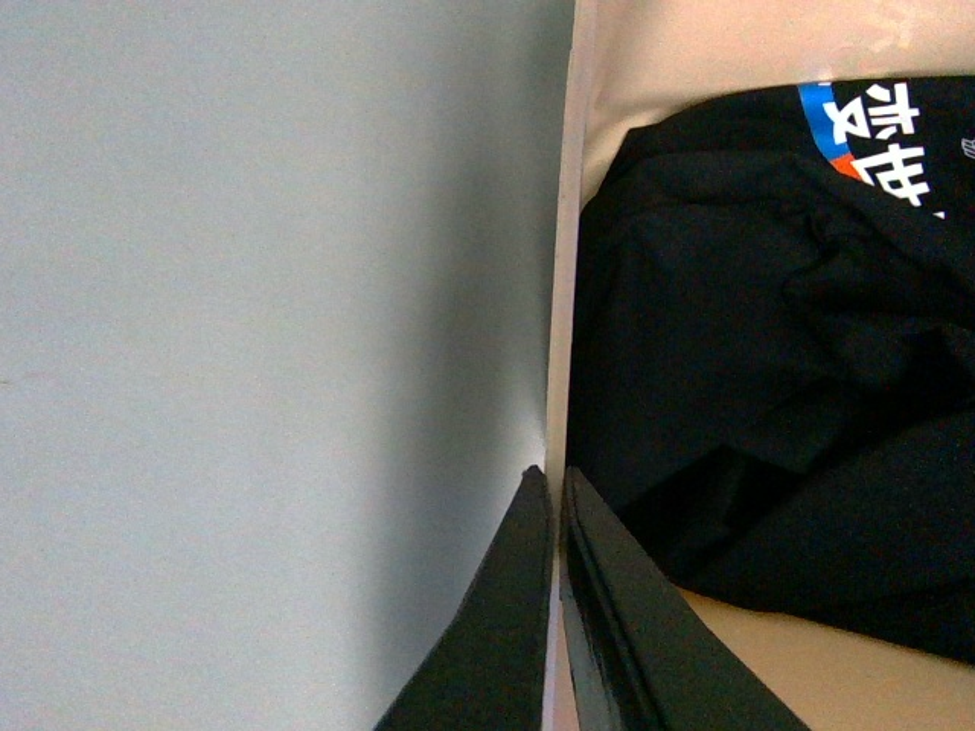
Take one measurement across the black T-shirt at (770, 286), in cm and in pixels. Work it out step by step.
Real size ≈ 22.1 cm
Opposite edges: (770, 90), (770, 611)
Size in the image = 611 - 90 = 521 px
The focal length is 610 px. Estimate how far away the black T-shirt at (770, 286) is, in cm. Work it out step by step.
Distance = focal length × real size / size in the image = 610 × 22.1 / 521 = 25.9 cm
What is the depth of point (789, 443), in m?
0.25
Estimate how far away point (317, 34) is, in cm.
32.3
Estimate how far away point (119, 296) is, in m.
0.32
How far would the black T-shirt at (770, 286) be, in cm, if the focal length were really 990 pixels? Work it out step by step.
Distance = focal length × real size / size in the image = 990 × 22.1 / 521 = 42.0 cm
